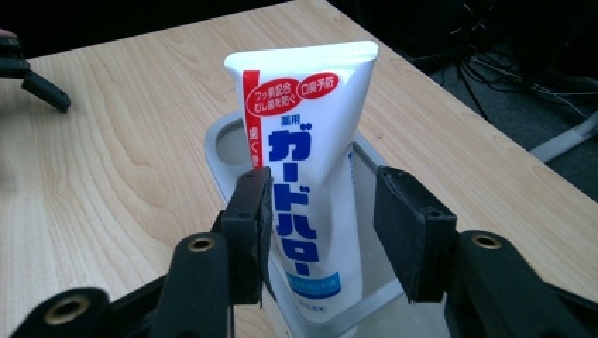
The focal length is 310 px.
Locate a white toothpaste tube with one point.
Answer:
(303, 154)

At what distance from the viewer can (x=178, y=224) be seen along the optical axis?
0.246m

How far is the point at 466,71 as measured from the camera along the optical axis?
5.186 feet

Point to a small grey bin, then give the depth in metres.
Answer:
[217,142], 0.154 metres

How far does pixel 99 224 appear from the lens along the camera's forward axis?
0.793ft

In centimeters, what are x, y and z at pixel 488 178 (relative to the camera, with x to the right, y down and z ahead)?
(18.7, 0.9, 29.9)

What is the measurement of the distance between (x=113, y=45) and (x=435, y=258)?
449 mm

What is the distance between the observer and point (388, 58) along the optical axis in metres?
0.413

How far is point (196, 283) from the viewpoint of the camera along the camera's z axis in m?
0.055

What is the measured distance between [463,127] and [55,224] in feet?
1.307

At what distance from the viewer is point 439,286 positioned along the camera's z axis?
73 millimetres

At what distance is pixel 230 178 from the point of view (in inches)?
5.49

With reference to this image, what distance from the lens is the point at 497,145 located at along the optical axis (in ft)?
1.072

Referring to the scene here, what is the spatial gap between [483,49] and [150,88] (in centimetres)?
187.0

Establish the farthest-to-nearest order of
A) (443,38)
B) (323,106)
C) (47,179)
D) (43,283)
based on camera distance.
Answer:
(443,38)
(47,179)
(43,283)
(323,106)

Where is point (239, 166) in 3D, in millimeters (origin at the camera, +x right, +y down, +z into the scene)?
(-28, -1, 144)

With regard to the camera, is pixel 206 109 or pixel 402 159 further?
pixel 206 109

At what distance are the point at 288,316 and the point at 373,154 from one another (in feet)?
0.287
